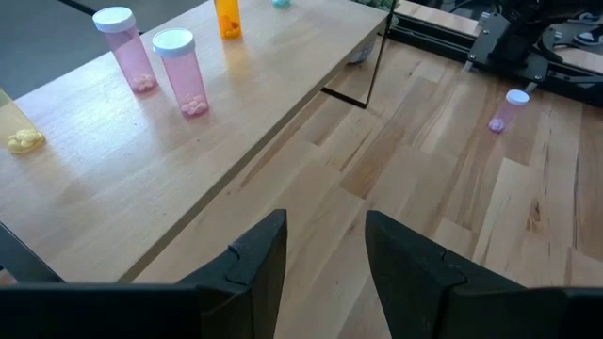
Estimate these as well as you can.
Prompt: With respect to the picture, does the yellow medicine bottle @ (22, 137) head down or up to reach the orange bottle @ (231, 22)?
Response: up

Prompt: To reach the pink white-capped bottle @ (518, 98), which vertical direction in the picture must the orange bottle @ (231, 22) travel?
Response: down

Prompt: which way would the pink white-capped bottle @ (518, 98) have to go, left or right, to be in the middle of the frame horizontally?
Response: left

Prompt: Sideways direction to move the gripper away from the orange bottle @ (231, 22)?
Response: right

Prompt: If the gripper wants to steer clear of the yellow medicine bottle @ (22, 137), which way should it move laterally?
Response: right

Prompt: Relative to the pink white-capped bottle @ (518, 98), is the yellow medicine bottle @ (22, 137) farther from or closer to the camera?
Response: closer

